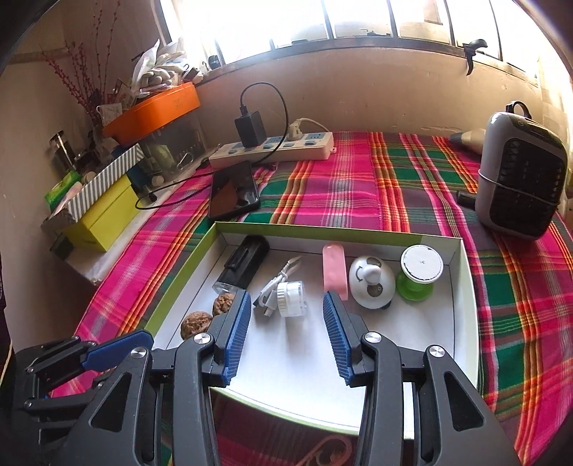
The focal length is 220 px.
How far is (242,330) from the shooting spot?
96 millimetres

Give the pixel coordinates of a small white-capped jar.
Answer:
(291,299)

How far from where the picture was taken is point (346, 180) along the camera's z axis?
288mm

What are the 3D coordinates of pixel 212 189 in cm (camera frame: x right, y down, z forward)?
(-12.1, -8.5, 34.8)

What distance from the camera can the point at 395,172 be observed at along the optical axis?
28.5 centimetres

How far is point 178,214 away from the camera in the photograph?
13.47 inches

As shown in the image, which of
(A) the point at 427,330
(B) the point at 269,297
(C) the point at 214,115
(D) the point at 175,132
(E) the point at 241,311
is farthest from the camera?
(C) the point at 214,115

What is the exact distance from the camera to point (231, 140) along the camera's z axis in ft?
1.823

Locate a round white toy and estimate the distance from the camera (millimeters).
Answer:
(371, 281), 153 millimeters

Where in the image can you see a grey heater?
(521, 179)

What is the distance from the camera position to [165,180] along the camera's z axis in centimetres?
48.5

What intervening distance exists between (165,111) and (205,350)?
19.94 inches

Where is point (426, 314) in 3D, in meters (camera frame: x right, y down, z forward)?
(0.111, 0.058, 0.140)

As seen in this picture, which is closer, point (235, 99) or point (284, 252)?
point (284, 252)

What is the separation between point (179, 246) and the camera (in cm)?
27.8

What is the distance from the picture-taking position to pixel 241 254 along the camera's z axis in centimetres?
20.4

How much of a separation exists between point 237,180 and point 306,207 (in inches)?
5.58

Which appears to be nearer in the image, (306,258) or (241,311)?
(241,311)

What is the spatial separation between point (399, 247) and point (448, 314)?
7.2 cm

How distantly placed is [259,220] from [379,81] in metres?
0.399

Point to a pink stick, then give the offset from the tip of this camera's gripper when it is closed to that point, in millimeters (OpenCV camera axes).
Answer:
(335, 271), offset (38, -13, 36)

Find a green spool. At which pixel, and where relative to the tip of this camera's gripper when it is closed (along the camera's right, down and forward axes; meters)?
[419,274], offset (0.094, -0.013, 0.004)
